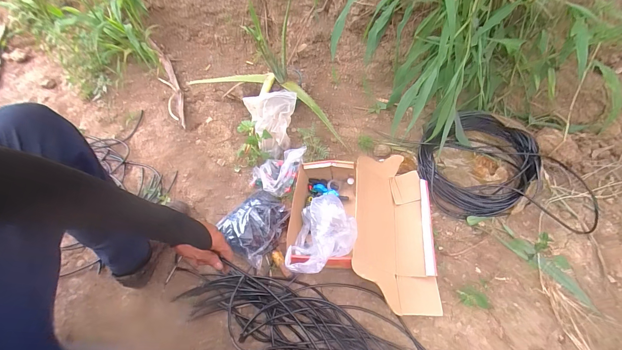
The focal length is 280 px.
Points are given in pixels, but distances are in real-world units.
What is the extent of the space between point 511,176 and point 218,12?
4.131 feet

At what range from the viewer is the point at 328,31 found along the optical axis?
1053mm

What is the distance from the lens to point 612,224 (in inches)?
30.81

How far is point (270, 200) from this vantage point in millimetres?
824

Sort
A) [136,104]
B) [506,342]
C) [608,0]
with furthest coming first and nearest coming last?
[136,104]
[608,0]
[506,342]

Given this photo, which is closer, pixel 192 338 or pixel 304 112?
pixel 192 338

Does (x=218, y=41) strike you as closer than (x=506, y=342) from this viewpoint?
No

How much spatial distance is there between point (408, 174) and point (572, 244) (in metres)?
0.453

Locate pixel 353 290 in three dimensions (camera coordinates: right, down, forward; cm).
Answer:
(10.6, 29.2, 71.6)

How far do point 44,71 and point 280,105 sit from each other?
1.130m

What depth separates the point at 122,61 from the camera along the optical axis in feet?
4.037

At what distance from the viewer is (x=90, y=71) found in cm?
118.6

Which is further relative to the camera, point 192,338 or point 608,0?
point 608,0

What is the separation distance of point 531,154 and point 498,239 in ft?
0.894

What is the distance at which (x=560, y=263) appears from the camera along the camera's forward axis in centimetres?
67.6

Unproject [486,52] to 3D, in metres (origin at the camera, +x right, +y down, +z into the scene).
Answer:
(0.540, -0.378, 0.874)

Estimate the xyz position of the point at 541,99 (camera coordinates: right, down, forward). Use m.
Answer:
(0.752, -0.247, 0.926)

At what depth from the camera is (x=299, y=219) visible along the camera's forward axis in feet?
2.764

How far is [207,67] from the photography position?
123.7 centimetres

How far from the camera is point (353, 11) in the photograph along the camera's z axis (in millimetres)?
982

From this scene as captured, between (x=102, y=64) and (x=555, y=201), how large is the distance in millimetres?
1704

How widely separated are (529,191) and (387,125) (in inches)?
18.43

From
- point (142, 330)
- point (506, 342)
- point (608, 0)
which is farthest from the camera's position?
point (608, 0)
